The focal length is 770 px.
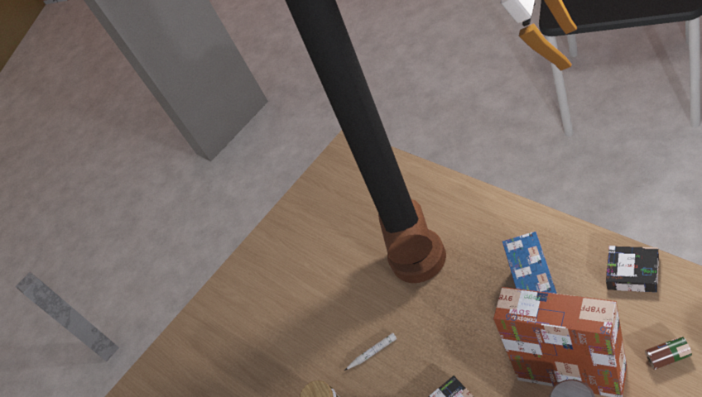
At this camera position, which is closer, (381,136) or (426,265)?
(381,136)

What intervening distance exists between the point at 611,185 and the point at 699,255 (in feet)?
1.143

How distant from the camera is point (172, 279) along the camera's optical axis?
107.86 inches

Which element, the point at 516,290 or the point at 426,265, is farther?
the point at 426,265

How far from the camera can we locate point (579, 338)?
3.595 ft

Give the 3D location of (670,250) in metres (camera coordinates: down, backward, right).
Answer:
(0.144, -2.158, 0.891)

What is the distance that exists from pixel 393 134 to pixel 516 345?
1.700 meters

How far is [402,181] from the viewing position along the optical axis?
1322 mm

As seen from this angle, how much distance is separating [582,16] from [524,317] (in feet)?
4.360

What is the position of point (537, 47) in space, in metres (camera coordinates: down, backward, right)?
(-0.218, -1.116, 0.270)

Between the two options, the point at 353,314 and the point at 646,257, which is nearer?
the point at 646,257

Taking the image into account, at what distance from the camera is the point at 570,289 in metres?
1.356

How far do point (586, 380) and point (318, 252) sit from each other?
2.027ft

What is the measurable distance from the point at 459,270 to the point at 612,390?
36.8 centimetres

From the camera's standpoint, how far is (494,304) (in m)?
1.389

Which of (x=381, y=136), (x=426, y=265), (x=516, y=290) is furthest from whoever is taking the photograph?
(x=426, y=265)

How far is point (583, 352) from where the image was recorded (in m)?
1.127

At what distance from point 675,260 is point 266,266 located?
0.796 m

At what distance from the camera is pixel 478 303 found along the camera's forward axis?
1401mm

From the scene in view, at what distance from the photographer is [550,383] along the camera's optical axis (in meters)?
1.252

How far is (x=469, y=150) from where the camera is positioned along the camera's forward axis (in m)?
2.643

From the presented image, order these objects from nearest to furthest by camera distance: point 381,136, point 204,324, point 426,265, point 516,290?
1. point 516,290
2. point 381,136
3. point 426,265
4. point 204,324

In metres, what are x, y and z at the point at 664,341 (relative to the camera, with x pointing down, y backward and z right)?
(0.231, -1.242, 0.504)
